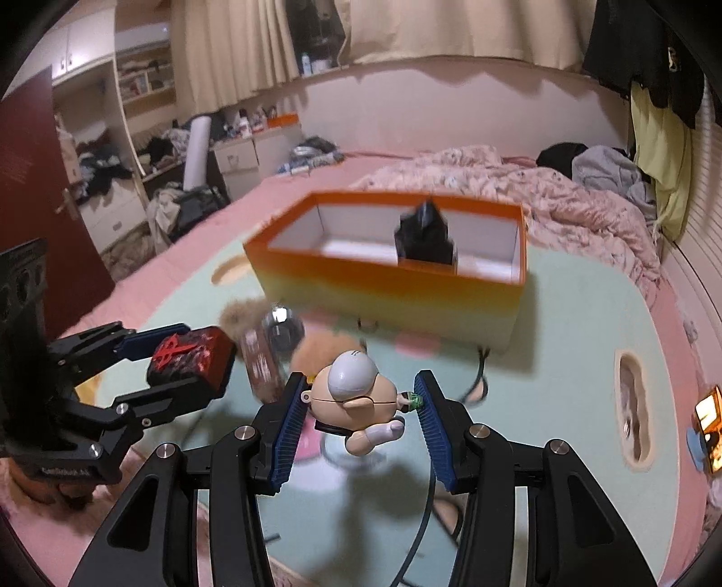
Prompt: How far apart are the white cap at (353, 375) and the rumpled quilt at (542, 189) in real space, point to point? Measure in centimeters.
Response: Just about 100.4 cm.

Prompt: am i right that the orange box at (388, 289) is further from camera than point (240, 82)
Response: No.

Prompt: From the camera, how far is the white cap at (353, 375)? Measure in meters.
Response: Depth: 0.101 m.

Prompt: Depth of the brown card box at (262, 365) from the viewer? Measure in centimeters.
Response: Depth: 16.7 cm.

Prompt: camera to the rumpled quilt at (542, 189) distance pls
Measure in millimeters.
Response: The rumpled quilt at (542, 189) sits about 755 mm away.

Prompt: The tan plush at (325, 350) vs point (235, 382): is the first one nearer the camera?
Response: Yes.

